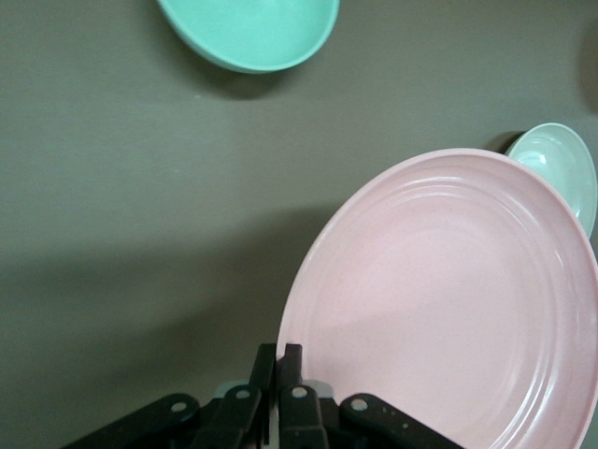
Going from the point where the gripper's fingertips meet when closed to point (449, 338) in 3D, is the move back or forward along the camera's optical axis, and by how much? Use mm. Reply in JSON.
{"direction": "forward", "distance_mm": 21}

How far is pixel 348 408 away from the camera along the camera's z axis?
0.353 ft

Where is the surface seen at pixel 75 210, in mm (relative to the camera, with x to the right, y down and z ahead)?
(-163, -13, 258)

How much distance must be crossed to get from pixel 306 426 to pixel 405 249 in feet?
0.330

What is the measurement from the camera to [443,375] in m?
0.185

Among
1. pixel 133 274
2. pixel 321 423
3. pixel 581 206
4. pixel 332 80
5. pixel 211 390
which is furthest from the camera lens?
pixel 581 206

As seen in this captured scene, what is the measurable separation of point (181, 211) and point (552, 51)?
1.633ft

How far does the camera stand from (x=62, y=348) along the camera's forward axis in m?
0.261

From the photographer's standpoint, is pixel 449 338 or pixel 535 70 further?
pixel 535 70

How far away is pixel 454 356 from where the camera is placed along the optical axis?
0.187m

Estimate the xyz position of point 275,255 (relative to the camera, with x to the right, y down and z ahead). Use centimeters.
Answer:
(-2.4, 2.4, 32.4)

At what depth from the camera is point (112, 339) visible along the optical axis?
27.4cm

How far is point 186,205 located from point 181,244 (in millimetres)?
32

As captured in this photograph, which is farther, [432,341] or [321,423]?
[432,341]

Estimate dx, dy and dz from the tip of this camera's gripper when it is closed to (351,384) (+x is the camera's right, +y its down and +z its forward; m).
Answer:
(0.034, 0.011, 0.006)

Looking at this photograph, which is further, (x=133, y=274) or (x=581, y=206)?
(x=581, y=206)

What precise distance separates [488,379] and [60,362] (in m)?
0.284

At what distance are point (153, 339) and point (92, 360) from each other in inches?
1.73

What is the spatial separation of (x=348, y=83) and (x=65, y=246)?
0.274 meters

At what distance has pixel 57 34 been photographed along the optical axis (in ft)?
0.810

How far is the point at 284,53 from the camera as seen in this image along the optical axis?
0.285 metres

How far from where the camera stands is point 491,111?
1.388ft

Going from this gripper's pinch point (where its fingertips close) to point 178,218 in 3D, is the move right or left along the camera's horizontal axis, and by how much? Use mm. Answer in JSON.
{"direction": "left", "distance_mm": 88}

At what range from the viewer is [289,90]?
12.55 inches

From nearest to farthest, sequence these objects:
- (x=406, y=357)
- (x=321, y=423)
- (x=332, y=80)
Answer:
(x=321, y=423) → (x=406, y=357) → (x=332, y=80)

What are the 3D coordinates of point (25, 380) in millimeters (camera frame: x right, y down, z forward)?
(-194, 107, 253)

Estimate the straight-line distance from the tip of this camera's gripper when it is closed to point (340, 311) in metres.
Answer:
0.037
